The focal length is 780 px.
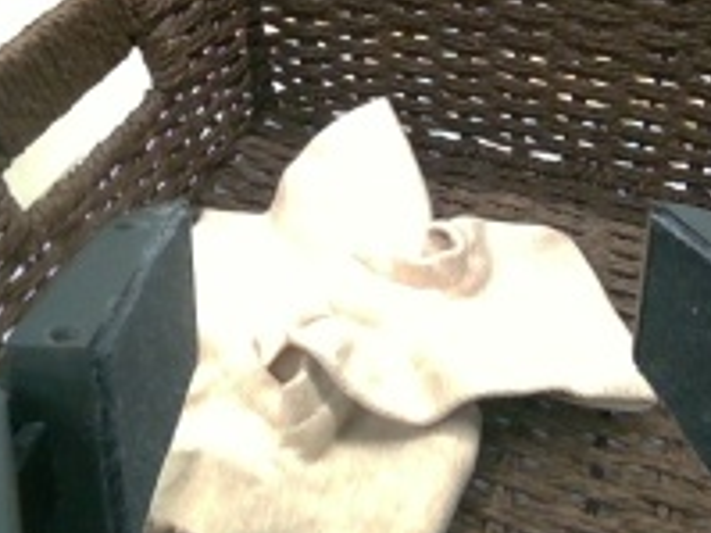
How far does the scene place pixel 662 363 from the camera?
0.095 metres

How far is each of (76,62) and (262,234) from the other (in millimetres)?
98

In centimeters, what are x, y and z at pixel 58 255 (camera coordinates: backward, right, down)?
(-25.9, -9.9, -0.4)

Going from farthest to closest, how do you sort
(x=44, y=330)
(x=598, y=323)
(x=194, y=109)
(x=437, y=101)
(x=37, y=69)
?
(x=437, y=101) → (x=194, y=109) → (x=598, y=323) → (x=37, y=69) → (x=44, y=330)

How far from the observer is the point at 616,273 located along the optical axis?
0.312 meters

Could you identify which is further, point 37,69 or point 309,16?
point 309,16

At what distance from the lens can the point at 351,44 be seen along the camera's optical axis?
34.9 centimetres

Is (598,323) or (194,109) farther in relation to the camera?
(194,109)

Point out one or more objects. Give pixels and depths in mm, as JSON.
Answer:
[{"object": "crumpled beige cloth", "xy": [369, 359], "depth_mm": 247}, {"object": "dark brown wicker basket", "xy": [705, 55], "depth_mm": 292}]

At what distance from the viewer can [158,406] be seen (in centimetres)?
8.7

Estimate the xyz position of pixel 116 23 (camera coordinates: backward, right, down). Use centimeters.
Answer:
(-26.1, -8.2, -8.4)

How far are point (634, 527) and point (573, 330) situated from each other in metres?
0.062

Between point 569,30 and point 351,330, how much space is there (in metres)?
0.154

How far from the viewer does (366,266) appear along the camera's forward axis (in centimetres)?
28.0

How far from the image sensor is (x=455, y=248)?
0.883 feet

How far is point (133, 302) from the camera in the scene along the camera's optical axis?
0.254 feet

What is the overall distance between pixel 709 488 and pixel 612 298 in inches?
3.18

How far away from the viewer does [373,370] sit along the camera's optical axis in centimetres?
24.4
